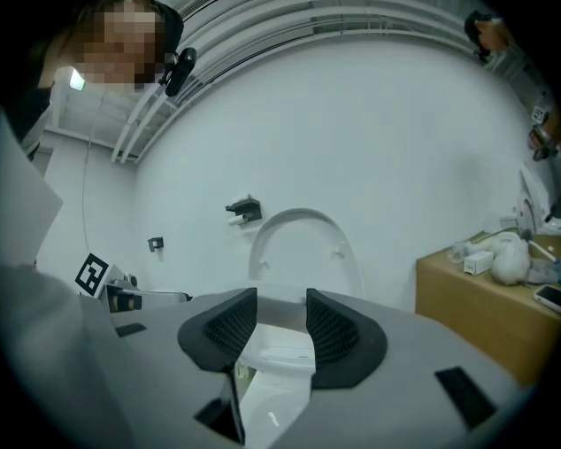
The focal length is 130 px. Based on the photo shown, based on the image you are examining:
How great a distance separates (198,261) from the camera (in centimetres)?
87.6

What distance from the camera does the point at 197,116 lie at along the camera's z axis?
990mm

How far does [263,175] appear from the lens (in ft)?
2.380

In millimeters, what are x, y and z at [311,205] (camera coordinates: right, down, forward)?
(148, -94, 636)

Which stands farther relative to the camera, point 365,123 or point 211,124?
point 211,124

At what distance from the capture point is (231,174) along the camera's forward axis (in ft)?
2.624

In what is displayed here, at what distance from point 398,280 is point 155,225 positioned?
2034 millimetres

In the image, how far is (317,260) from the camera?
1.379ft

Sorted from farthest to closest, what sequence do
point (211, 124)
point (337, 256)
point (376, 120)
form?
point (211, 124) → point (376, 120) → point (337, 256)

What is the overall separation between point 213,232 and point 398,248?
104.3 centimetres

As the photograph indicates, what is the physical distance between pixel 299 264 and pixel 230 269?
20.77 inches

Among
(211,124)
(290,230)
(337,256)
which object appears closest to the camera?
(337,256)

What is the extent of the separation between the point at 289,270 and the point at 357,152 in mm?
634

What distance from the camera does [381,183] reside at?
530mm

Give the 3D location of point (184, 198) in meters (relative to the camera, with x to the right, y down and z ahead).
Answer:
(-0.787, -0.212, 0.953)

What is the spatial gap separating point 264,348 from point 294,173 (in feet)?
2.584

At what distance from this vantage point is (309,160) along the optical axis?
64.5 cm

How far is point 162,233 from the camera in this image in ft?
3.520

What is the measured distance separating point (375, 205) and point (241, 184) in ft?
2.391

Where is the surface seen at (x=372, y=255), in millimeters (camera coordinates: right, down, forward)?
(424, 142, 537)

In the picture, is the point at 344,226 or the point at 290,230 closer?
the point at 290,230

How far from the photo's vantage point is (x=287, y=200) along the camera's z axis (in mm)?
677
